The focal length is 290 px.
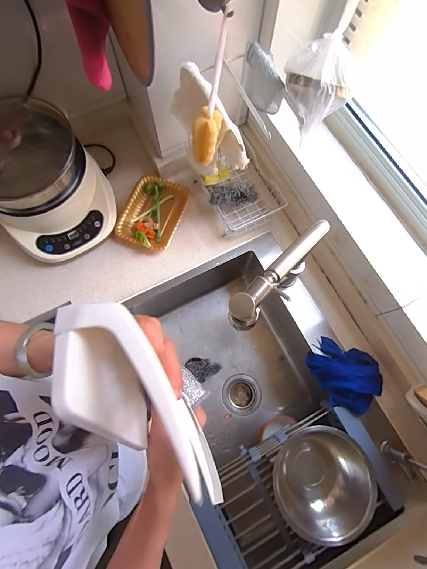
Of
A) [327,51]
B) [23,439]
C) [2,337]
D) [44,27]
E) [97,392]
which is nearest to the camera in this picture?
[97,392]

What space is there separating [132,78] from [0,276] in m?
0.598

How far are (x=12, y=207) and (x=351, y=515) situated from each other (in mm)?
930

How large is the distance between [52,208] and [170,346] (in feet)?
1.685

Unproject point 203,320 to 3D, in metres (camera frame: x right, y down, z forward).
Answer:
(-0.031, 0.109, 0.873)

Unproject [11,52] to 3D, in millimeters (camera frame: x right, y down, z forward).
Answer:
(-463, -531, 660)

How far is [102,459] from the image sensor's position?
1.191ft

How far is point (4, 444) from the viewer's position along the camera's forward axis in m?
0.267

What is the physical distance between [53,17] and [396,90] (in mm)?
1033

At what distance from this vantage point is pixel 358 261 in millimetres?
597

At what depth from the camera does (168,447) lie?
31.6 cm

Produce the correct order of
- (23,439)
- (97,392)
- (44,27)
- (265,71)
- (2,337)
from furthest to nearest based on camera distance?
(44,27)
(265,71)
(2,337)
(23,439)
(97,392)

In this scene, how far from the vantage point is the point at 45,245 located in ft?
2.189

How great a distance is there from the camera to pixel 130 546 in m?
0.318

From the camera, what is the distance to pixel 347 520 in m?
0.579

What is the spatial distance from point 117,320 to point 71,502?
237mm

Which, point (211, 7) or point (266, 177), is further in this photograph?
point (266, 177)

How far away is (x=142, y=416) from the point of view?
0.324 m

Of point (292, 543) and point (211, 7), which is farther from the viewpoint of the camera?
point (292, 543)

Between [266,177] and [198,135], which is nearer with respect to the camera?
[198,135]

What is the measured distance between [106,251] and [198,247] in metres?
0.232

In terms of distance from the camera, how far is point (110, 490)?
0.393 meters

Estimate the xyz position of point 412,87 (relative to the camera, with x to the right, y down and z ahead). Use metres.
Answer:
(0.502, -0.497, 0.726)
